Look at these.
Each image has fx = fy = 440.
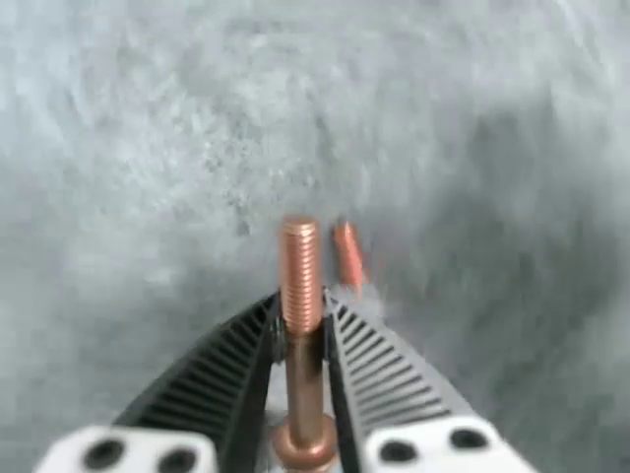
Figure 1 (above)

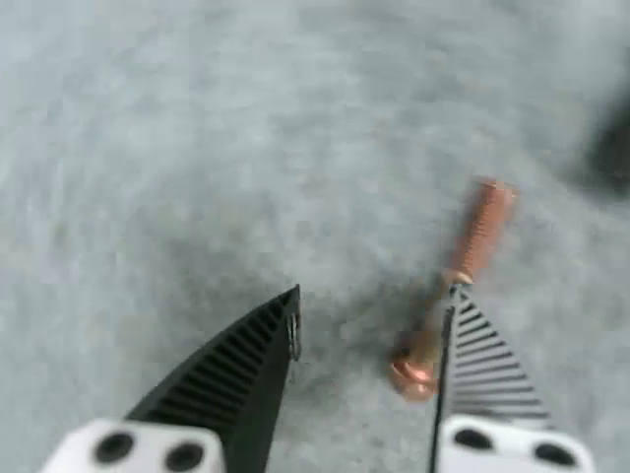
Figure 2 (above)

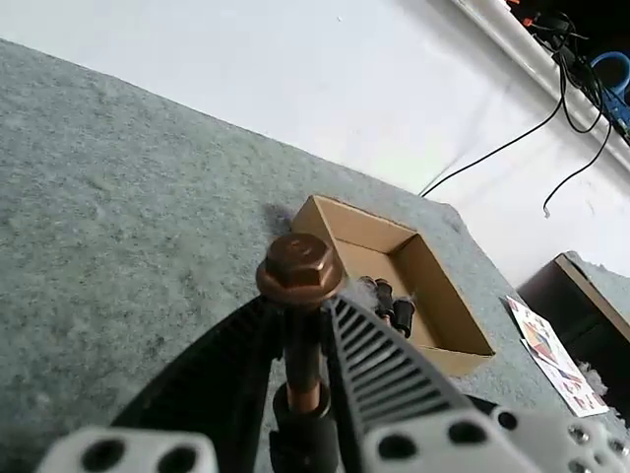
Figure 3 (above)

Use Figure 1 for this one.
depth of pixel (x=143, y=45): 17.5 cm
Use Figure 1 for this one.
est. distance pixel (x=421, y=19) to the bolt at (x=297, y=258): 11.3 cm
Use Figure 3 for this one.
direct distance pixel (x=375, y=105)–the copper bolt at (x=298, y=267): 51.6 cm
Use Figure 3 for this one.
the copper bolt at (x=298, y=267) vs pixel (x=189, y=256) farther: pixel (x=189, y=256)
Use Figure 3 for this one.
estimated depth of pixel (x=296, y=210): 44.9 cm
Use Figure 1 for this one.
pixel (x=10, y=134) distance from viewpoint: 18.4 cm
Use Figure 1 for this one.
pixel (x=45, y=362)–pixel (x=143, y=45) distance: 14.3 cm
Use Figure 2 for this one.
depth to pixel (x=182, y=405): 8.7 cm
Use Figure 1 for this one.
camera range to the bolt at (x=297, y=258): 10.8 cm
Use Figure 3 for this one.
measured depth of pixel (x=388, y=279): 45.5 cm
